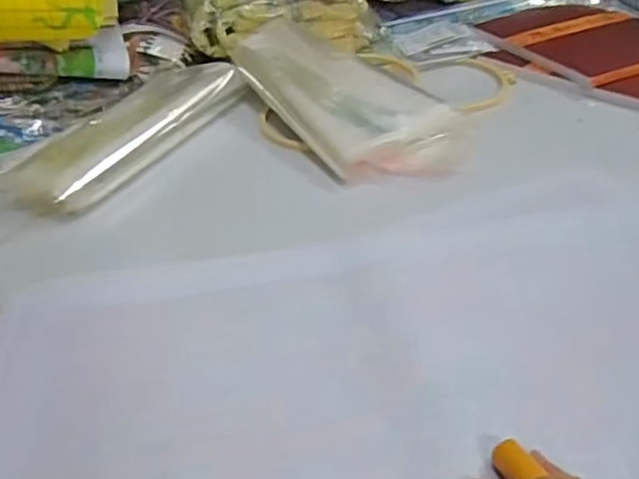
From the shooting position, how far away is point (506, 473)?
45.7 centimetres

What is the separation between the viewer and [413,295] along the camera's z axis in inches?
24.29

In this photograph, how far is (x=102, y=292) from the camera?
67.0 centimetres

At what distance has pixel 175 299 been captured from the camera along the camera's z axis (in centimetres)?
64.1

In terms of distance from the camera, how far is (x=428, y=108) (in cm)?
86.1

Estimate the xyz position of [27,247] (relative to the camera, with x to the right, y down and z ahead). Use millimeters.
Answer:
(-328, 8, 751)

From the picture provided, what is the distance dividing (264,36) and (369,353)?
1.988ft

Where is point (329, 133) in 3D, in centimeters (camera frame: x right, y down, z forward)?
(1.2, -13.4, 84.0)

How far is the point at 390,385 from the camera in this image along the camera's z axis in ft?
1.740

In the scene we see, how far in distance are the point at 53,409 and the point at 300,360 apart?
200 millimetres

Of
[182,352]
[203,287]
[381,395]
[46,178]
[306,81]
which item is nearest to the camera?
[381,395]

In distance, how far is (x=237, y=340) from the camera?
1.905 ft

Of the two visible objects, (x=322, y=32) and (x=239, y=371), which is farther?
(x=322, y=32)

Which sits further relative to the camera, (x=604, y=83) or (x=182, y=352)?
(x=604, y=83)

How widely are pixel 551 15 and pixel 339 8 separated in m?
0.367

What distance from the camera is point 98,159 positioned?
80.6 cm

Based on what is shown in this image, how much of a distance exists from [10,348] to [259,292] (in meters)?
0.229

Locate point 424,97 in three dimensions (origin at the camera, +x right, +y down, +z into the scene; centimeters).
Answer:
(13.9, -18.8, 87.8)

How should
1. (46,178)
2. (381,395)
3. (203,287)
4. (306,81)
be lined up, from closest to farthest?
1. (381,395)
2. (203,287)
3. (46,178)
4. (306,81)

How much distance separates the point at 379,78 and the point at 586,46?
0.371 m

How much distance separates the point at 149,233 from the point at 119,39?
403mm

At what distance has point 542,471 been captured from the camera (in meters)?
0.439
